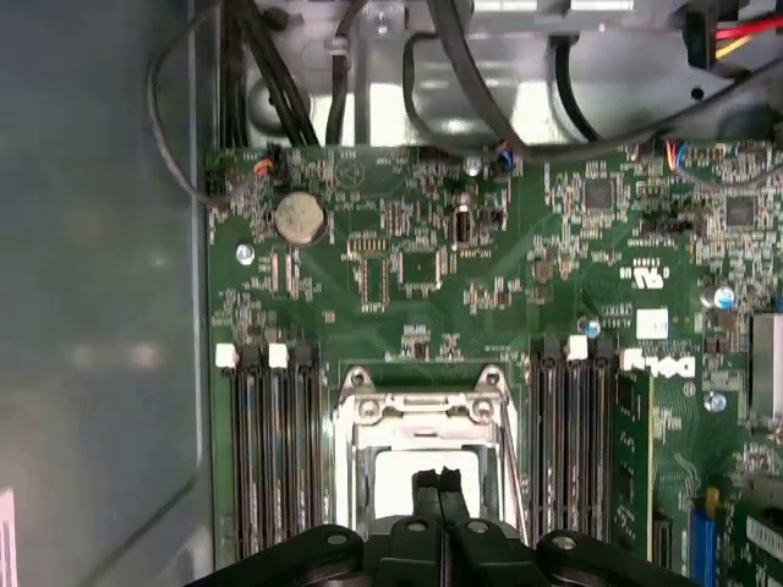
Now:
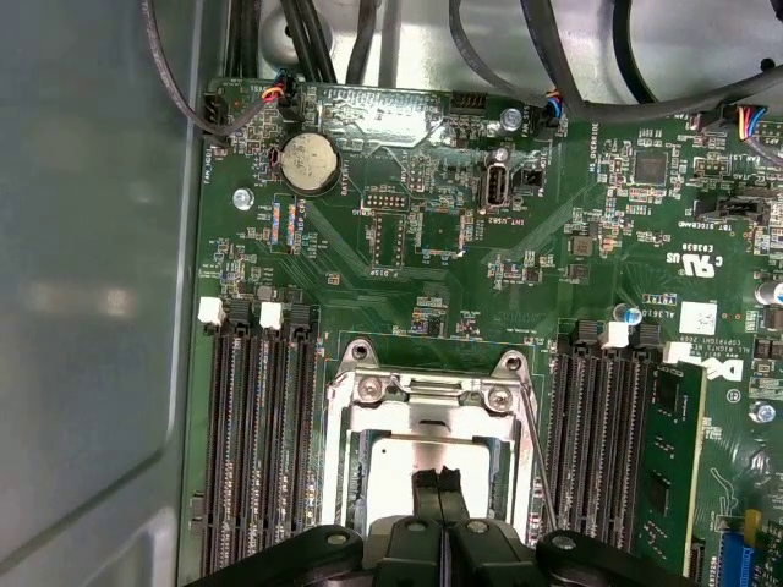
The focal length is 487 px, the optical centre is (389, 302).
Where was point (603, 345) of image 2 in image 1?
[567, 357]
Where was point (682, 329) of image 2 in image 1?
[638, 335]
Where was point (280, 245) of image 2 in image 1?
[281, 291]
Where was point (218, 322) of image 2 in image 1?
[233, 365]
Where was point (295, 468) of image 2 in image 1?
[310, 485]
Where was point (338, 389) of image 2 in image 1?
[341, 413]
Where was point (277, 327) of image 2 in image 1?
[283, 365]
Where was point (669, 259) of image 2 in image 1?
[622, 275]
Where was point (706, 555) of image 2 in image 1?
[674, 532]
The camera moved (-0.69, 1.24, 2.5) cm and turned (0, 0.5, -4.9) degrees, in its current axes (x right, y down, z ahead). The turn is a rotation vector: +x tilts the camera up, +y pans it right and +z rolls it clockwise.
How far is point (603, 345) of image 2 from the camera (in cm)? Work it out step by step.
Match in image 1: (567, 357)
Lens distortion: small
With the camera's turn undone = (567, 357) rotated by (0, -0.5, 4.9) degrees = (557, 372)
Parallax in x = 557 - 603 = -46 px
Pixels from centre = 557 - 389 = 168 px
Depth = (focal length · move right - pixels from centre · move ahead) / parallax = (487 · (-0.69) - 168 · 2.5) / (-46) = (-336.03 - 420) / (-46) = -756.03 / (-46) = 16.4 cm
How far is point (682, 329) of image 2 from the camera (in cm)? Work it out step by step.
Match in image 1: (638, 335)
Lens distortion: small
With the camera's turn undone = (638, 335) rotated by (0, -0.5, 4.9) degrees = (629, 356)
Parallax in x = 629 - 682 = -53 px
Pixels from centre = 629 - 389 = 240 px
Depth = (focal length · move right - pixels from centre · move ahead) / parallax = (487 · (-0.69) - 240 · 2.5) / (-53) = (-336.03 - 600) / (-53) = -936.03 / (-53) = 17.7 cm
